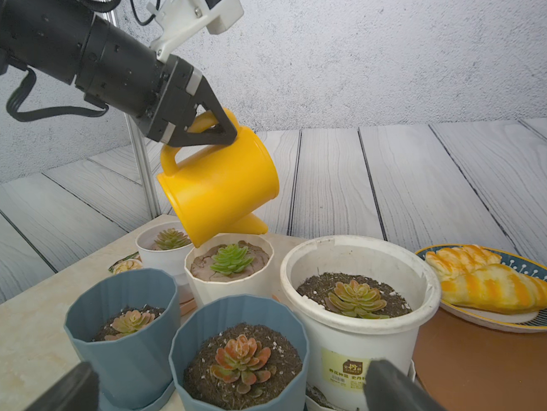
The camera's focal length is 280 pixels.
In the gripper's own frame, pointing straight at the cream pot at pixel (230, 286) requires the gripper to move down.
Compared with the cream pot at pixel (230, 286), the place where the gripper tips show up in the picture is lower.
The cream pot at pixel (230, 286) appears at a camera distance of 0.36 m.
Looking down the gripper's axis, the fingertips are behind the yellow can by 0.22 m.
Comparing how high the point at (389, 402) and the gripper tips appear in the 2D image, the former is lower.
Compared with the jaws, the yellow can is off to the left.
